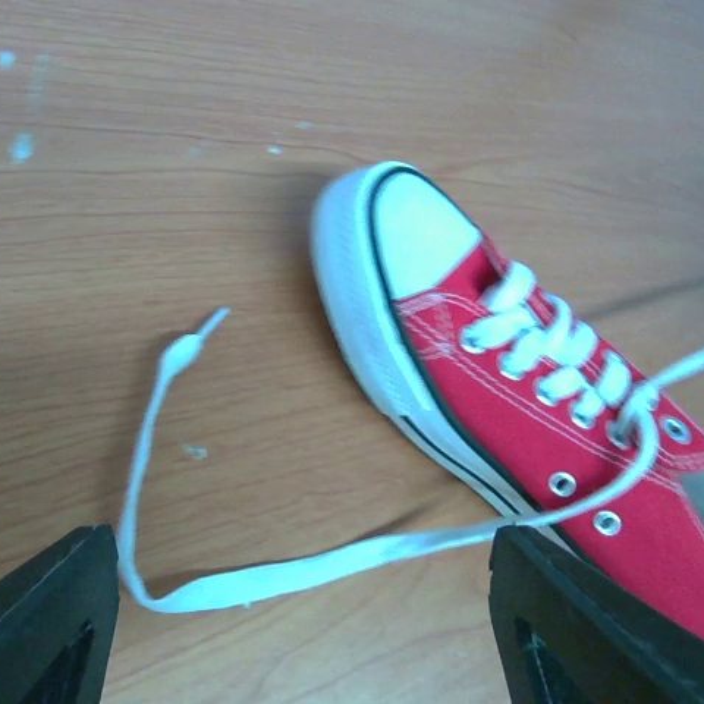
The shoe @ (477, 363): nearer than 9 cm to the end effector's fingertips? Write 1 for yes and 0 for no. 0
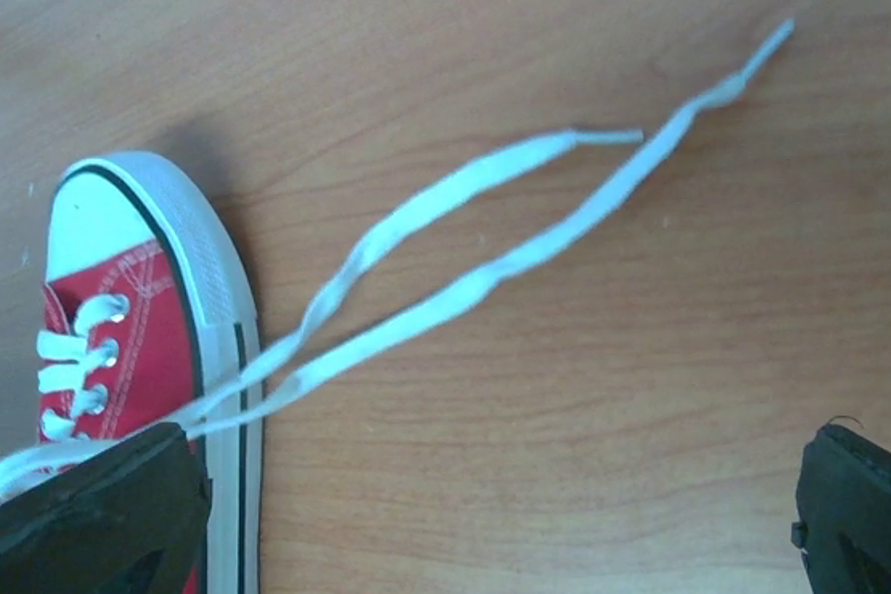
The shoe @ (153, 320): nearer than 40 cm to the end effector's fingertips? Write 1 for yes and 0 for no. 1
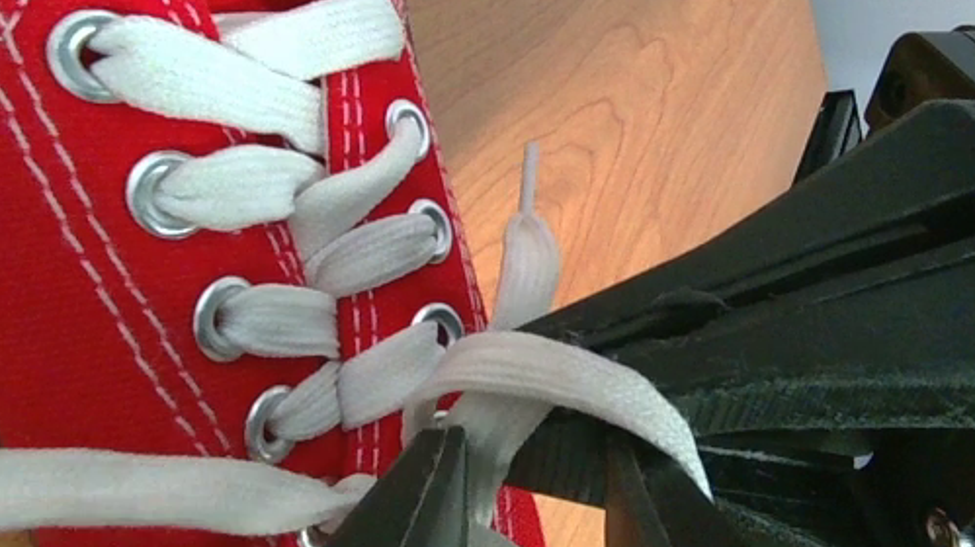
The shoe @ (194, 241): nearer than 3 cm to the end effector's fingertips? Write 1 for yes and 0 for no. 0
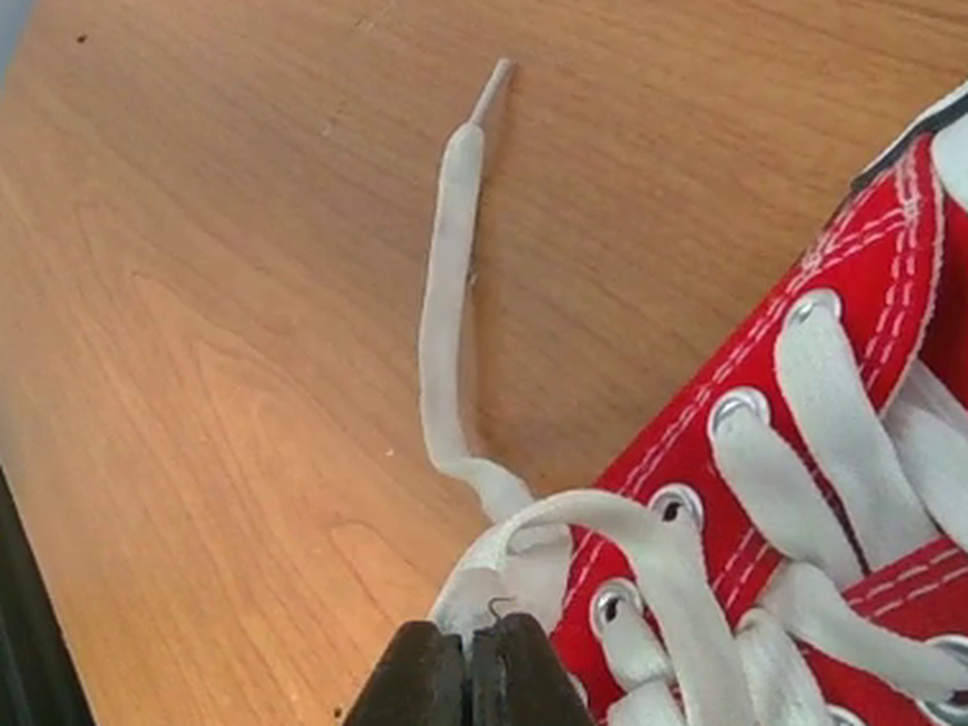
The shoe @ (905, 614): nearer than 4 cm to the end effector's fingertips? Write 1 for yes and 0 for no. 0
